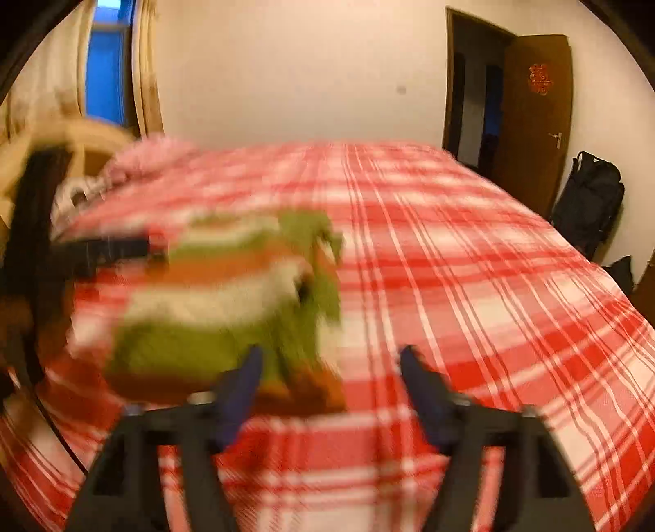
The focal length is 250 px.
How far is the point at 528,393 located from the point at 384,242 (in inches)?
9.81

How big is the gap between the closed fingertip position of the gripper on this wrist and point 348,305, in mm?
104

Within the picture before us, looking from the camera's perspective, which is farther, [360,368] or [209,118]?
[209,118]

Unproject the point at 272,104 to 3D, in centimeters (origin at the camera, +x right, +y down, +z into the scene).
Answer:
(-44.6, -136.7, 154.8)

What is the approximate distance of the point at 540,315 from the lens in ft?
0.67

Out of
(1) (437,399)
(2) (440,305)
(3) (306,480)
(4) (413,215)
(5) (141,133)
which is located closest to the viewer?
(1) (437,399)

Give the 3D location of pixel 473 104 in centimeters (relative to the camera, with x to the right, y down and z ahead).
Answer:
(218.7, -270.1, 265.3)

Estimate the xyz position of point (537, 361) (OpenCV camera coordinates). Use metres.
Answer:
(0.188, 0.072, 0.161)

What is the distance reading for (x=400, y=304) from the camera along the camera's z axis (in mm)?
232

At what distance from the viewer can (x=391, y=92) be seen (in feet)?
5.17

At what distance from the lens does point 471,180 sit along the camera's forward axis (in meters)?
0.60

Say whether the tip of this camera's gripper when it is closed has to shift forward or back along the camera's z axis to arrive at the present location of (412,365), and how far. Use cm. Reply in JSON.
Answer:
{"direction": "back", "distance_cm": 3.2}

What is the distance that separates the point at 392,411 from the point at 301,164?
0.78m

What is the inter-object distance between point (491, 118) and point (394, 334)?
427.2cm

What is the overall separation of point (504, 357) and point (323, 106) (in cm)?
205.2

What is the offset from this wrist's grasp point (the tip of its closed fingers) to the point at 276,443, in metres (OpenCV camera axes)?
(-0.034, 0.064, 0.001)

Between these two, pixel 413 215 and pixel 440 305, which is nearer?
pixel 440 305

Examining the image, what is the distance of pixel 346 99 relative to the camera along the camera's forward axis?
160.1cm

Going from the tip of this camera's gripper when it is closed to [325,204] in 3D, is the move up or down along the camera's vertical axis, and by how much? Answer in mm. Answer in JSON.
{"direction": "up", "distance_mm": 174}

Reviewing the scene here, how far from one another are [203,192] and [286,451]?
0.64 metres

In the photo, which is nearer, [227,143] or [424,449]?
[424,449]

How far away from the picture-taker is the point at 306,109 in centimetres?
162.0

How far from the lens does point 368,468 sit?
0.382ft

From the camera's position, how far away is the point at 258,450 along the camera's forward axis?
126mm

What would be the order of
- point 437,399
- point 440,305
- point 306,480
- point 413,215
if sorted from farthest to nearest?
point 413,215, point 440,305, point 306,480, point 437,399

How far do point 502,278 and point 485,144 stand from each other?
160.68 inches

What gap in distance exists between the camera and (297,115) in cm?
163.7
